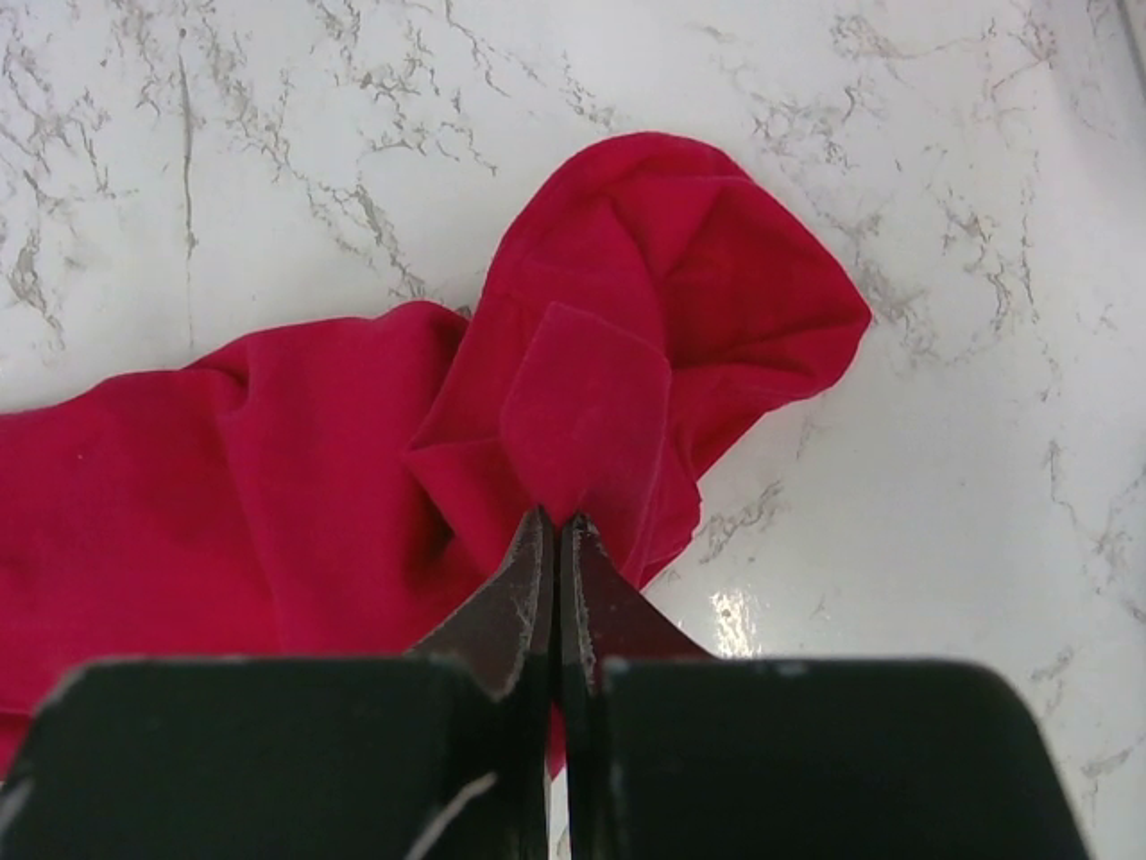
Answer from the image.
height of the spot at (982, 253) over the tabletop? 0.0 inches
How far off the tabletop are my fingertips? 4.2 inches
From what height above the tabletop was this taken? 10.1 inches
